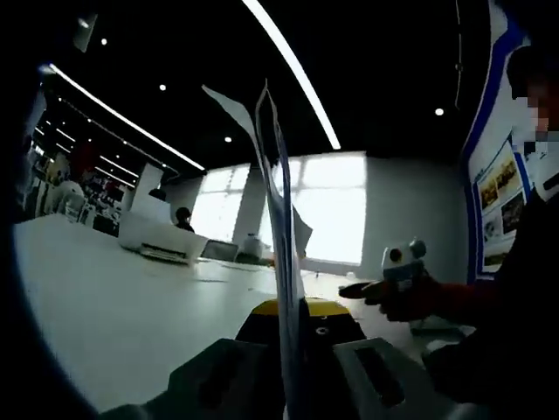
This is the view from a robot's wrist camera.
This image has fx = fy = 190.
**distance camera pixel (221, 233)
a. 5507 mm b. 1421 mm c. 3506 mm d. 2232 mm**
c.

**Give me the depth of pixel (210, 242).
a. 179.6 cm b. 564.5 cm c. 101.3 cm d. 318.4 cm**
a.

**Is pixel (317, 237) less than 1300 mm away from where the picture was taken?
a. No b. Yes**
a.

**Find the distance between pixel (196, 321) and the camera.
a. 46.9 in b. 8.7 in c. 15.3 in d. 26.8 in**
b.

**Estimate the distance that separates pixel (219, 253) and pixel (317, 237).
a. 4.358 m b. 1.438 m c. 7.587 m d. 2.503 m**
b.

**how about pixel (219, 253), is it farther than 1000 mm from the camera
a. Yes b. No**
a.

